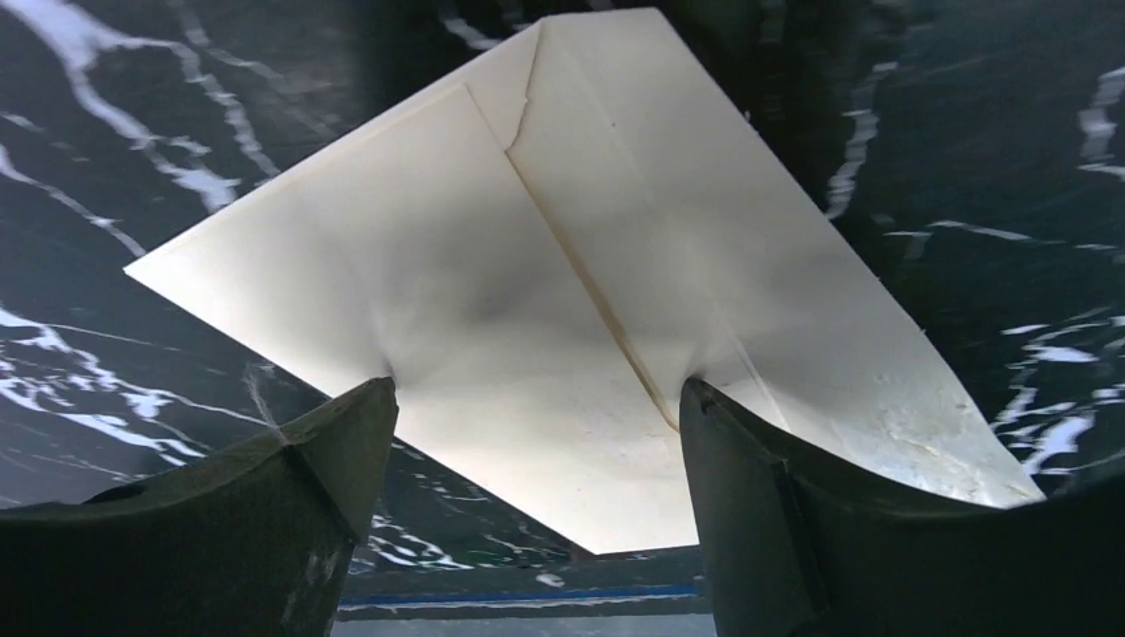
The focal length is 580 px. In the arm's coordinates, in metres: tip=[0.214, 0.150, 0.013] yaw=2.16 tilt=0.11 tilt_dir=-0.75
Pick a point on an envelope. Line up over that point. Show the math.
Envelope: at (552, 246)
Going straight down, the gripper lands at: (534, 382)
Error right in the picture: about 0.004 m
Error up in the picture: about 0.050 m
Picture right, in the arm's axes = (cos(yaw), sin(yaw)) = (cos(2.16), sin(2.16)) = (-0.556, 0.831)
Picture up, in the arm's axes = (-sin(yaw), cos(yaw)) = (-0.831, -0.556)
Move = error right * picture right + error up * picture up = 0.004 * (-0.556, 0.831) + 0.050 * (-0.831, -0.556) = (-0.044, -0.024) m
Goal = tip + move = (0.214, 0.150) + (-0.044, -0.024) = (0.170, 0.126) m
Distance to move = sqrt((-0.044)^2 + (-0.024)^2) = 0.050 m
Lined up already (within 0.02 m)? 0.050 >= 0.02, so no
